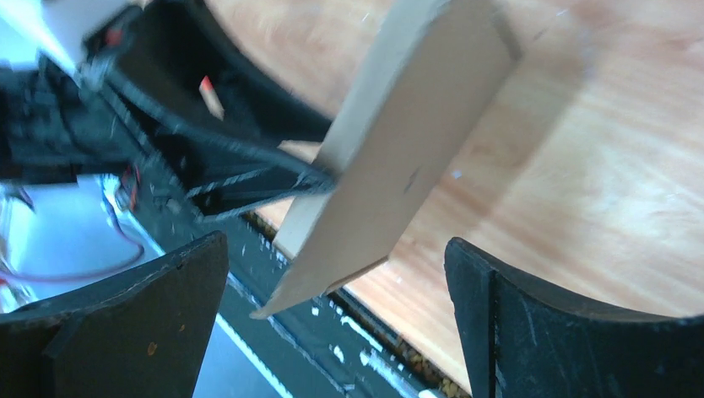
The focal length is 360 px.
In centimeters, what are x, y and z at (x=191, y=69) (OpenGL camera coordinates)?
(-9.3, 7.5, -20.7)

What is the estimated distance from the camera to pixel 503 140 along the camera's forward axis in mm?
246

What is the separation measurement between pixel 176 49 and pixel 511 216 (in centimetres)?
23.1

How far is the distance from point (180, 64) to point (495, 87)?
0.195 meters

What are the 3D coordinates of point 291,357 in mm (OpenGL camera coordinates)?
(-60, -159, -363)

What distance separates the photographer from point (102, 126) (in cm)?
18.0

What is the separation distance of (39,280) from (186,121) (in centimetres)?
77.1

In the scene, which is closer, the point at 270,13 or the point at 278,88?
the point at 278,88

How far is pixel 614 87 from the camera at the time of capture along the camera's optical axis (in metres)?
0.212

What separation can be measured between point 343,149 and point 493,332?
0.423ft

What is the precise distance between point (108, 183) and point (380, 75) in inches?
19.62

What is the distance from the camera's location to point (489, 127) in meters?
0.250

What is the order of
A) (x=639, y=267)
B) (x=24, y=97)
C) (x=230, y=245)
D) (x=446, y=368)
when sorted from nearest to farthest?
(x=24, y=97)
(x=639, y=267)
(x=446, y=368)
(x=230, y=245)

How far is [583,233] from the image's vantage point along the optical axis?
0.227 meters

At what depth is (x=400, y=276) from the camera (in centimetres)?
29.6

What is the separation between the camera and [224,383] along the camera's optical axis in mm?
423

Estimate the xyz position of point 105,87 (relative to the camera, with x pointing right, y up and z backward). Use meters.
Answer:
(-0.103, 0.047, -0.149)

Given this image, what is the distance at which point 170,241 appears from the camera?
17.70 inches

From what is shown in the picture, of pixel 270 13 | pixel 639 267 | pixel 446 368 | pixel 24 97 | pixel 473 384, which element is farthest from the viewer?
pixel 270 13

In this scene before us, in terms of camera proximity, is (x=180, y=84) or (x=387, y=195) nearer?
(x=180, y=84)

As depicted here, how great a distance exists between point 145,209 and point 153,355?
0.439m

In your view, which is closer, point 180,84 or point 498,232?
point 180,84

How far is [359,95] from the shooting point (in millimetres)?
196
